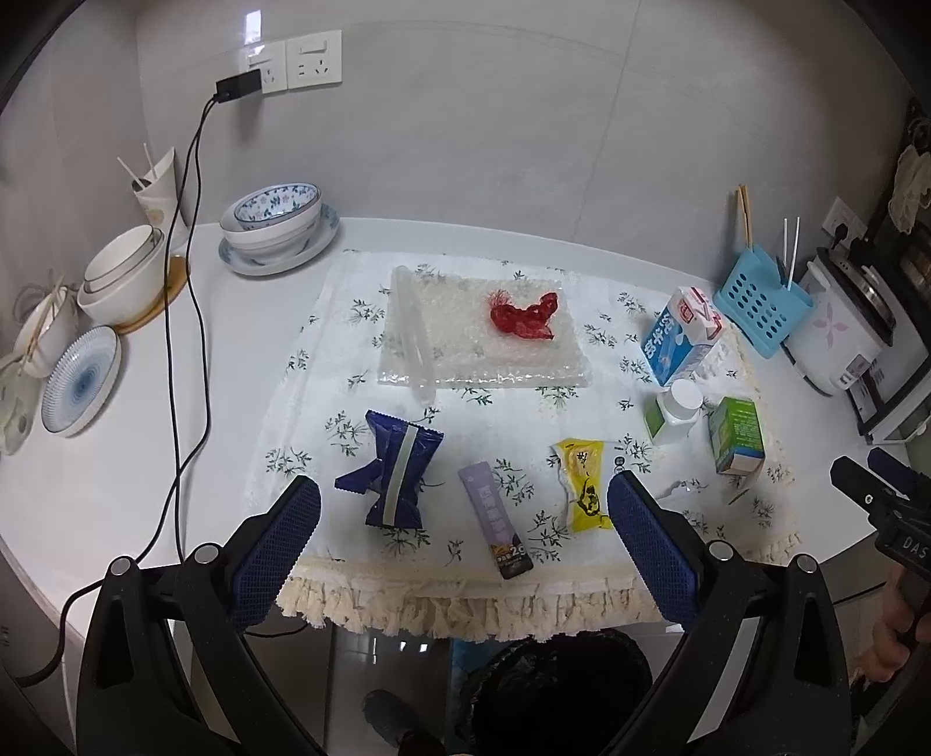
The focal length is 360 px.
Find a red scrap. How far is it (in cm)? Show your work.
Pixel: (528, 324)
Edge pixels: (490, 313), (551, 316)
Apparent size = √((551 − 490)² + (316 − 313)²) = 61 px
Real size ≈ 6.8 cm
Depth = focal length × real size ÷ apparent size = 360 × 6.8 ÷ 61 = 40.1 cm
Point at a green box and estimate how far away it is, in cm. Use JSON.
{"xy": [738, 452], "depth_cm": 27.7}
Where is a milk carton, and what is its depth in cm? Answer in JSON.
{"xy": [686, 329], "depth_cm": 33.0}
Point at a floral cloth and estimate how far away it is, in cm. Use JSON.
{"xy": [434, 578], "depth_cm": 24.3}
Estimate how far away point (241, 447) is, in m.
0.292
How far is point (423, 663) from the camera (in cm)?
77.4
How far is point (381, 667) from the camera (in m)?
0.753
